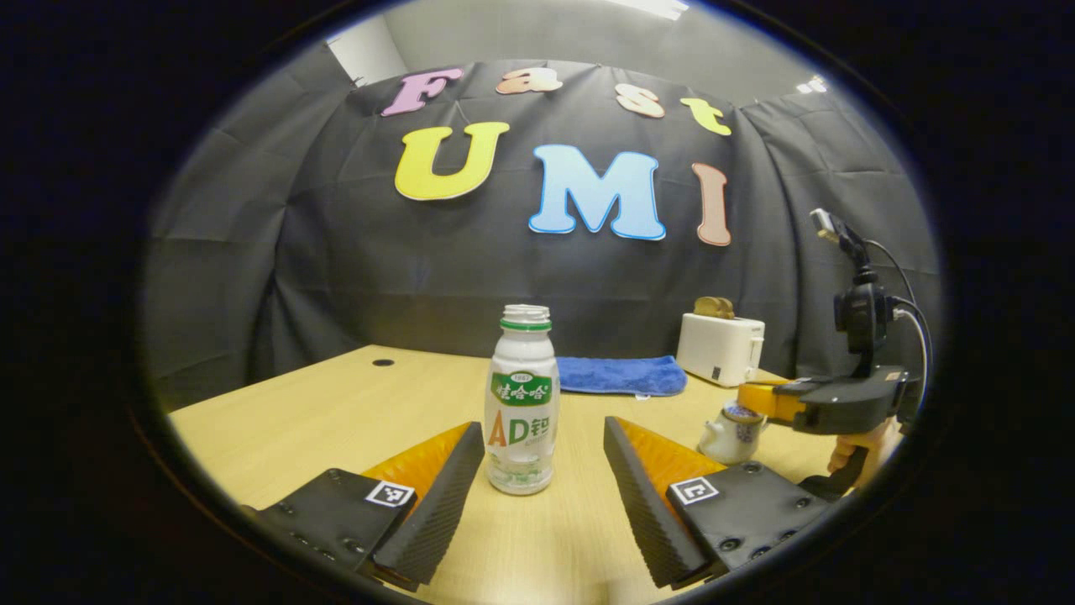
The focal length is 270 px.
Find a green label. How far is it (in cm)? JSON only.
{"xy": [521, 389], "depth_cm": 19.9}
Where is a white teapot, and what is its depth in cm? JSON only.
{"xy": [733, 431], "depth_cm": 20.3}
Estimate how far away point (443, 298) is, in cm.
68.0
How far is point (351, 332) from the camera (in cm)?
69.8
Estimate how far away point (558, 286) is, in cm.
68.4
